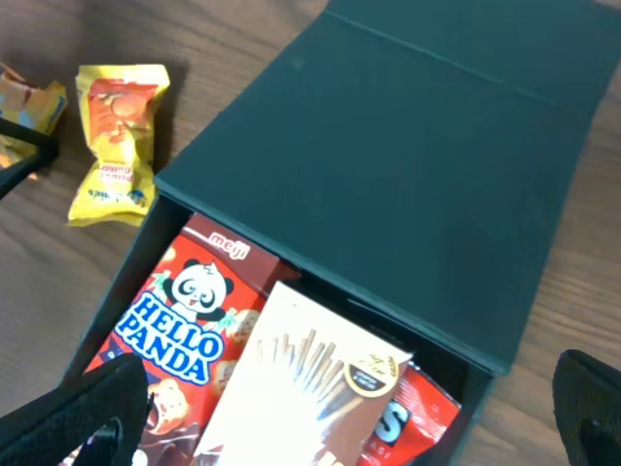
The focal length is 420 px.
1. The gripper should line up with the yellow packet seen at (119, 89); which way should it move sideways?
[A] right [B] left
[B] left
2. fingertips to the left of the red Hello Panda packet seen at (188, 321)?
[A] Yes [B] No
[B] No
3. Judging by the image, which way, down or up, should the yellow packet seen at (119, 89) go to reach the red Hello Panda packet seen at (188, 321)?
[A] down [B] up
[A] down
